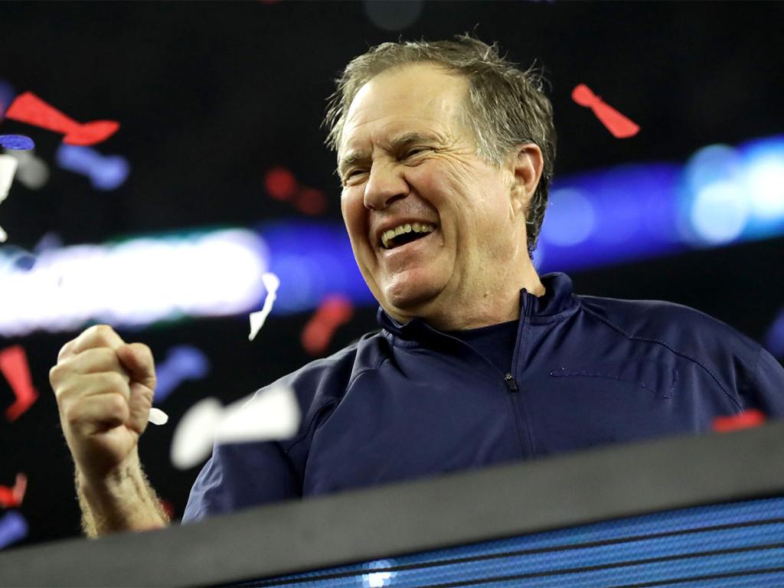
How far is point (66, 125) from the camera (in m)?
4.320
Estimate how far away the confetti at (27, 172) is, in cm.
425.4
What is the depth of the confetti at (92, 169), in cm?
426.2
